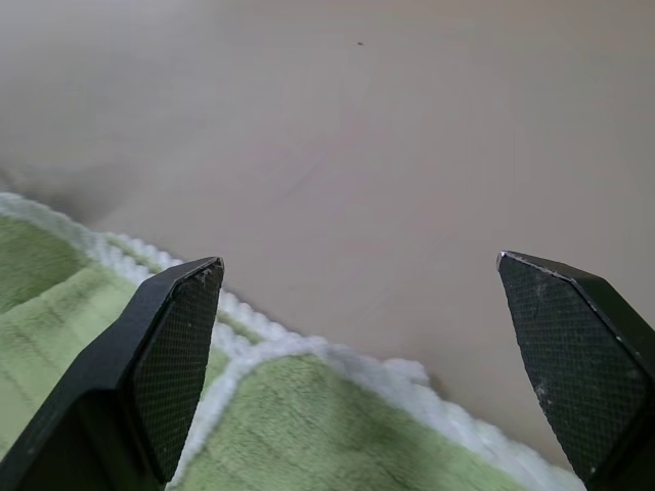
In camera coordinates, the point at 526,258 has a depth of 92 mm.
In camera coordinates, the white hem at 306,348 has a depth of 147 mm.
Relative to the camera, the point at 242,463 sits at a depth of 122 mm.
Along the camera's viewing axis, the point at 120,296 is 171 mm out.
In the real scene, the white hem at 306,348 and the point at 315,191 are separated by 97 mm, point to point.
